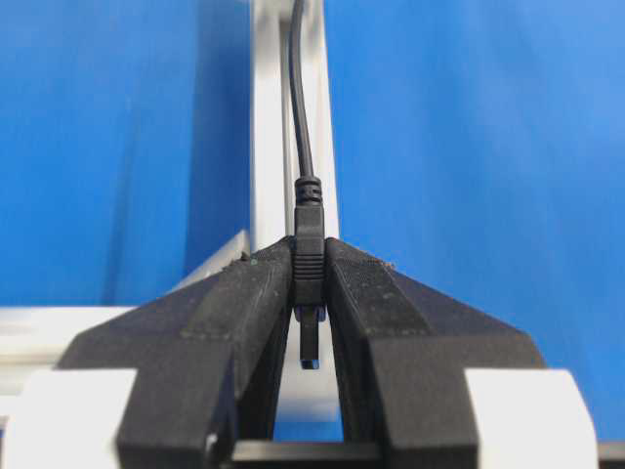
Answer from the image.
Camera distance of the point at (105,83) in centimetres? Just the number.
25.9
How far does the point at (368,84) sit from the point at (105,83) in centimetres? Just the number.
11.4
How far apart, point to point, are the point at (235,174) and the point at (64,209) in centimetres? Just the number.
6.7
Find out if the point at (235,174) is farther than 60 centimeters from the camera
Return a boolean.
false
What's the distance to the point at (387,242) from the camera position in centimetres? Just the number.
24.7
Give the depth of the point at (368,84) relative to the camera. I need it in centimetres. Just the number.
28.1
Can you tell how far the point at (64,209) is from the camera in centimetres? Just the number.
23.3
